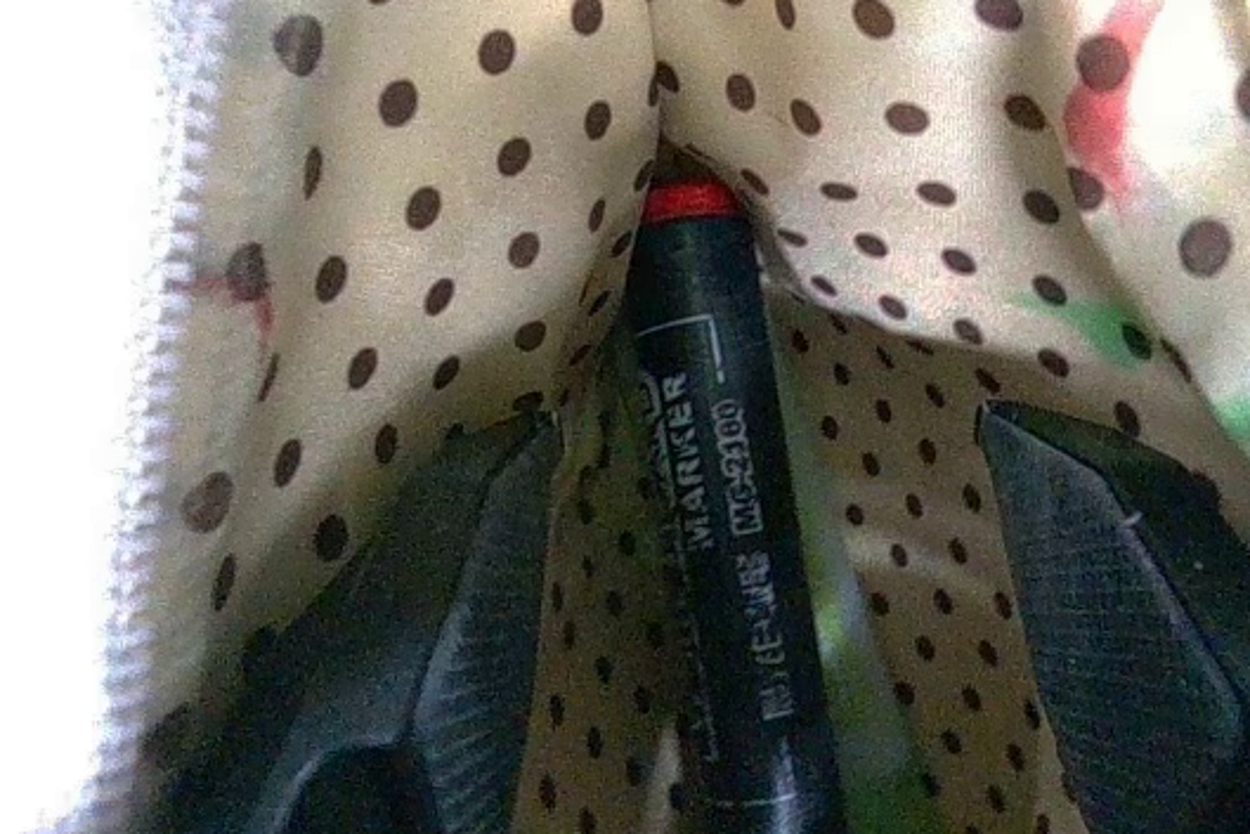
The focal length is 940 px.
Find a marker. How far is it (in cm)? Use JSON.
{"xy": [764, 738], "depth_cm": 13.0}
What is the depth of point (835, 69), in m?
0.090
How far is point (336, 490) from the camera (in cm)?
7.8
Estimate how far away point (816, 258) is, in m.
0.122
